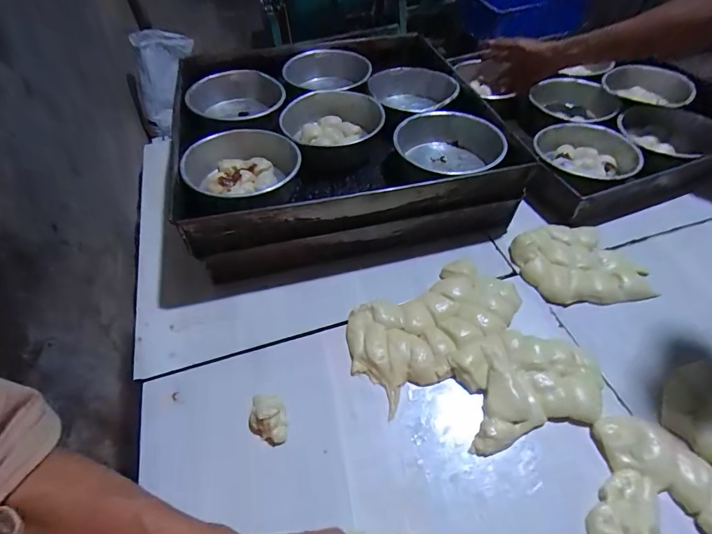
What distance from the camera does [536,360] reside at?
1.400ft

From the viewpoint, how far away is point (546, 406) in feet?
1.32

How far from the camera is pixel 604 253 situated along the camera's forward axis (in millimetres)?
538

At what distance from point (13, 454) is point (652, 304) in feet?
2.17

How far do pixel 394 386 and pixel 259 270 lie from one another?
242mm

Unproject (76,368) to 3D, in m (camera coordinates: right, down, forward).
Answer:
(-0.672, 0.245, 0.922)

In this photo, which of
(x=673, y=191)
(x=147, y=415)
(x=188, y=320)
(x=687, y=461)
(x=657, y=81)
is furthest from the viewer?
(x=657, y=81)

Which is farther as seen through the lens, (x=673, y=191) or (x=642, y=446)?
(x=673, y=191)

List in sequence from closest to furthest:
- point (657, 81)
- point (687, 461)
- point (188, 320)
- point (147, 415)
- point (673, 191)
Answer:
point (687, 461)
point (147, 415)
point (188, 320)
point (673, 191)
point (657, 81)

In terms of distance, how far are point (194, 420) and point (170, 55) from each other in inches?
68.13

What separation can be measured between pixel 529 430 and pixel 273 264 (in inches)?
14.26

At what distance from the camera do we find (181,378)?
1.486 ft

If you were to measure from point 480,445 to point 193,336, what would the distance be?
1.184 feet

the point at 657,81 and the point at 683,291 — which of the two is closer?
the point at 683,291

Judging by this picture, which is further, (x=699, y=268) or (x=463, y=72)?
(x=463, y=72)

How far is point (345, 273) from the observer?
0.53 meters

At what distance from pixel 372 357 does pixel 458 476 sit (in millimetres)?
144

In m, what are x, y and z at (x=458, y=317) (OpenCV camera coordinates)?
(0.126, 0.062, 0.470)

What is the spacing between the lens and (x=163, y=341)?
1.580 ft

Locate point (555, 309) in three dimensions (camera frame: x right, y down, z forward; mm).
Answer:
(255, 55, 493)

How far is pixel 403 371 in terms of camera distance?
42.9cm

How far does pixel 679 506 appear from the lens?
0.35 metres

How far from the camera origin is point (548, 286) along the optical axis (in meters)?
0.51
